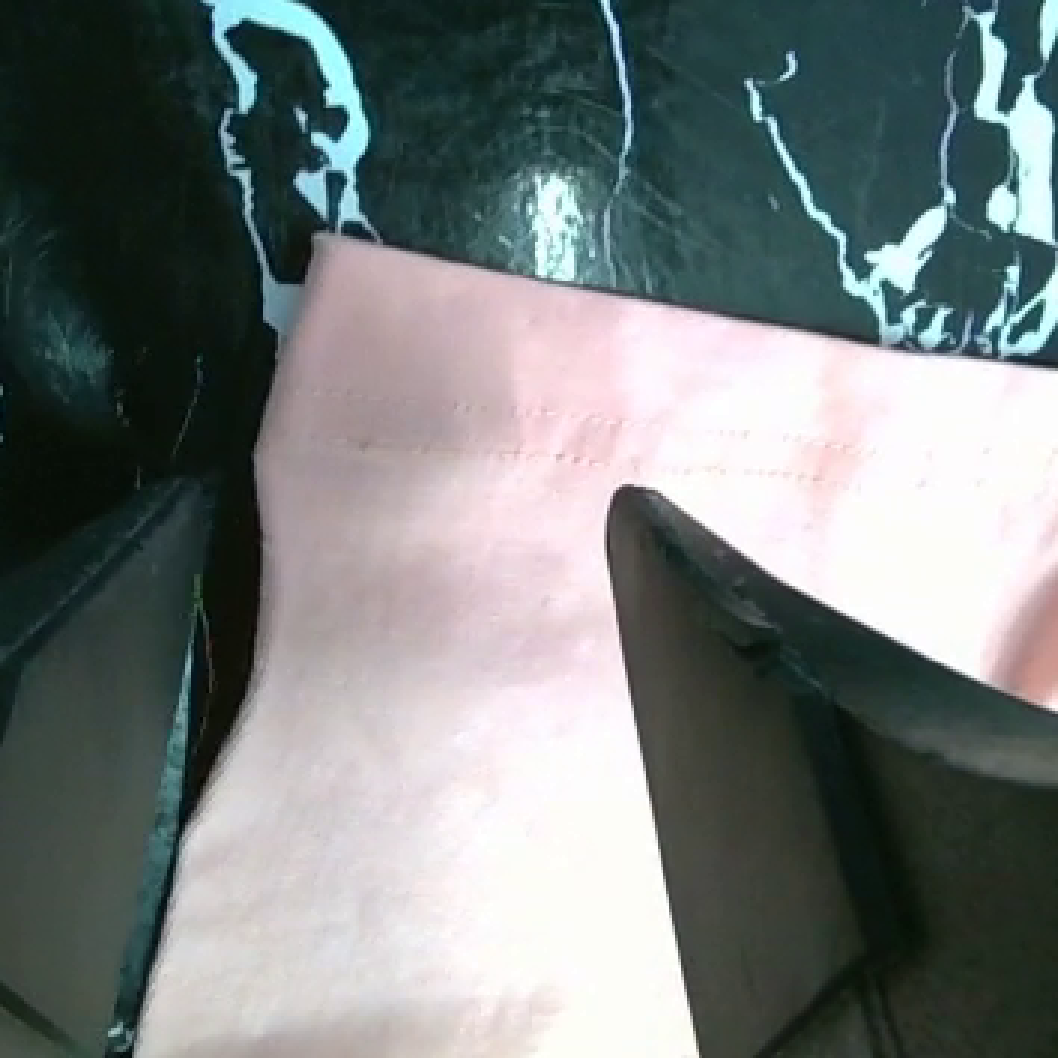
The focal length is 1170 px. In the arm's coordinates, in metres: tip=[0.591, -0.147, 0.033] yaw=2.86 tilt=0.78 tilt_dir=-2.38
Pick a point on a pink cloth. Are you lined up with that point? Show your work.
Pink cloth: pixel (422, 883)
Where the gripper would land if lowered vertically: (353, 479)
Offset right in the picture: about 0.013 m
Offset up in the picture: about -0.069 m
Picture right, in the arm's axes = (cos(yaw), sin(yaw)) = (cos(2.86), sin(2.86)) = (-0.961, 0.278)
Picture up, in the arm's axes = (-sin(yaw), cos(yaw)) = (-0.278, -0.961)
Move = offset right * picture right + offset up * picture up = 0.013 * (-0.961, 0.278) + (-0.069) * (-0.278, -0.961) = (0.007, 0.070) m
Goal = tip + move = (0.591, -0.147) + (0.007, 0.070) = (0.598, -0.077) m
Distance to move = sqrt(0.007^2 + 0.070^2) = 0.070 m
Lined up (within 0.02 m)? 0.070 >= 0.02, so no
